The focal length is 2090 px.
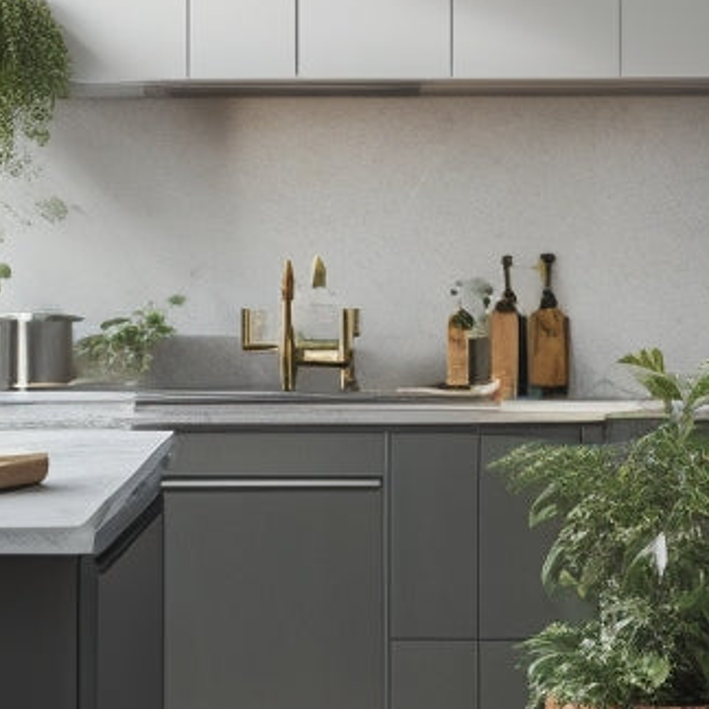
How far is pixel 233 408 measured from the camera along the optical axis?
4.81 metres

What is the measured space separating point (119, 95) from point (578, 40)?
1177 millimetres

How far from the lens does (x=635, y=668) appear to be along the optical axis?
4.08 m

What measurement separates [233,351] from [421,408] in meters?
0.80

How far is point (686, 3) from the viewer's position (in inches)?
200

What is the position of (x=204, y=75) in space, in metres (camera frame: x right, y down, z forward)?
(-0.37, -0.68, 5.09)

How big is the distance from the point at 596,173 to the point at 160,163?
1.13m

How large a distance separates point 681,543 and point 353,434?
2.98 feet

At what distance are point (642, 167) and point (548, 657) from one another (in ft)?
5.50

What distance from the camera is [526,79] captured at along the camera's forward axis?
5108mm

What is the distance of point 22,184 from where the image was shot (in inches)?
213

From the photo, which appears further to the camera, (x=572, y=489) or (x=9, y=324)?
(x=9, y=324)

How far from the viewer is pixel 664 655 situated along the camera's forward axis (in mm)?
4128

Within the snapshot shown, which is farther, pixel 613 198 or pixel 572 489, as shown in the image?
pixel 613 198

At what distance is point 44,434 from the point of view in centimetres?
419

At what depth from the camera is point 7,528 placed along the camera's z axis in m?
2.74

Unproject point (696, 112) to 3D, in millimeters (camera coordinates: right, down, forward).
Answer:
(884, -624, 5434)

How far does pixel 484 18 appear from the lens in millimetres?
5082

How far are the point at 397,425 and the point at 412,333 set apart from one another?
0.74 metres

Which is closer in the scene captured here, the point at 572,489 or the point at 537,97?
the point at 572,489

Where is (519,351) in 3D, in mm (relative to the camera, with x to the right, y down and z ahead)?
(423, -8, 5381)
